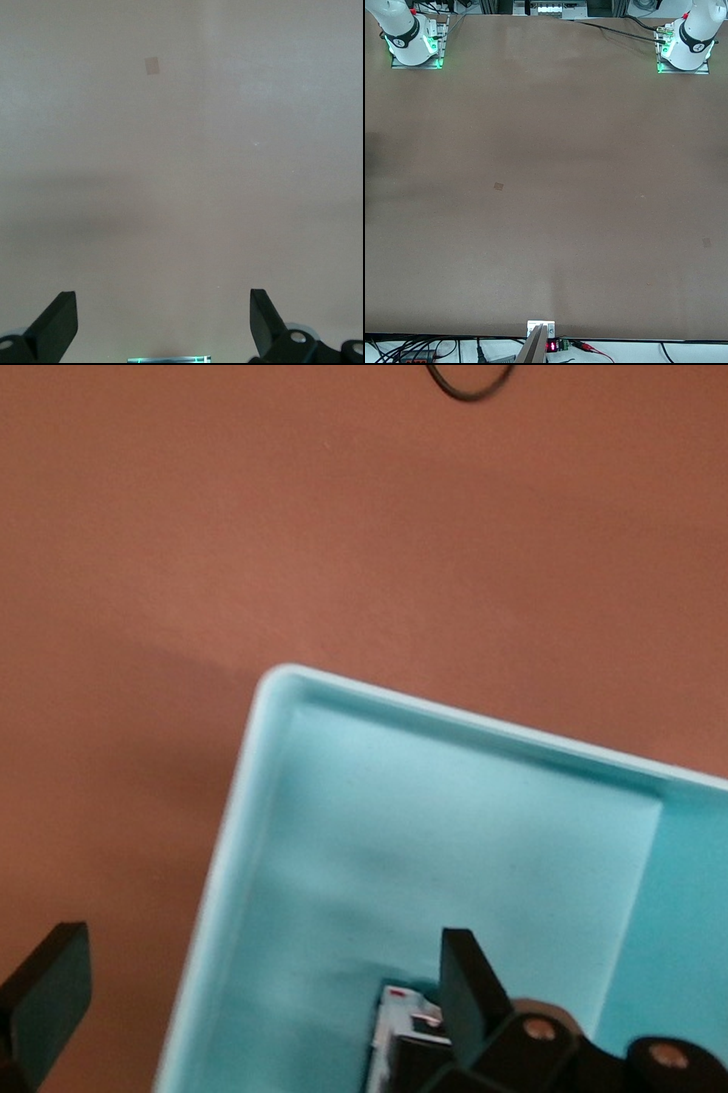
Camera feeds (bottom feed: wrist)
Question: how far till the fingertips are even with the blue bin at x=275, y=862
Options: 185 mm | 371 mm | 262 mm
Answer: 185 mm

Question: Please check if the fingers are aligned to the blue bin at x=275, y=862 within 20 mm.
Options: Yes | No
Answer: No

